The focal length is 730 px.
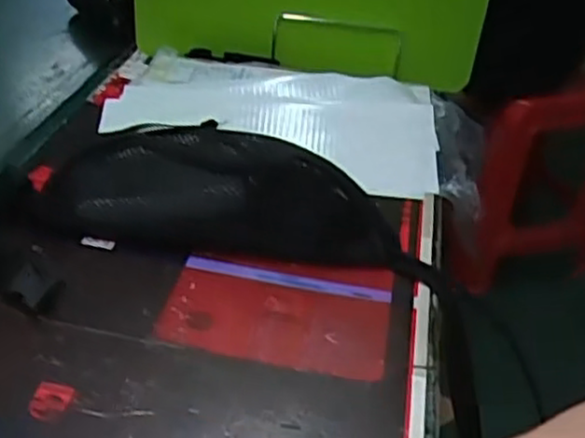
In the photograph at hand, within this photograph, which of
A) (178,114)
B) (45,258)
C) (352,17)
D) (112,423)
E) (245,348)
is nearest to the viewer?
(112,423)

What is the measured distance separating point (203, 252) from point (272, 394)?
158 mm

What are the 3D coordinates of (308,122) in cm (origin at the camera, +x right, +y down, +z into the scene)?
(1.6, -9.6, 71.8)

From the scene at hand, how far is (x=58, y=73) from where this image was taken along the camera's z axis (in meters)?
0.91

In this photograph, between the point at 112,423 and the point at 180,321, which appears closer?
the point at 112,423

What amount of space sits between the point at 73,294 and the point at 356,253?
0.718 ft

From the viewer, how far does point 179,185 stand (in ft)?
1.95

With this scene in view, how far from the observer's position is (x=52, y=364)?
477 millimetres

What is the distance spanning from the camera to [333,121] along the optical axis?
28.15 inches

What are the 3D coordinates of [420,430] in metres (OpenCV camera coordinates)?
(0.079, 0.131, 0.448)

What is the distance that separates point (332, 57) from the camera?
3.024 ft

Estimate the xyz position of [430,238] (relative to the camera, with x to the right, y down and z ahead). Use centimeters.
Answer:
(11.7, 1.6, 61.4)

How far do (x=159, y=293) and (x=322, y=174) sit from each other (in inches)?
6.68

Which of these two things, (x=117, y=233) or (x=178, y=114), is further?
(x=178, y=114)

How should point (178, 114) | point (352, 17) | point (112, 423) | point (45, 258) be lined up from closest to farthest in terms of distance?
point (112, 423)
point (45, 258)
point (178, 114)
point (352, 17)

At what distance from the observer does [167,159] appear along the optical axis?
1.960 ft

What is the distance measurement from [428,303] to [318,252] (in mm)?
95

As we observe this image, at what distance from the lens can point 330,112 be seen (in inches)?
28.41

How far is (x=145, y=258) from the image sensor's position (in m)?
0.58

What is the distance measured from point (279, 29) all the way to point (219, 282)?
1.394ft

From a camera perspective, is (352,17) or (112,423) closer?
(112,423)

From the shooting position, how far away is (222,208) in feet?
1.93

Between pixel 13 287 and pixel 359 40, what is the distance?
1.730ft
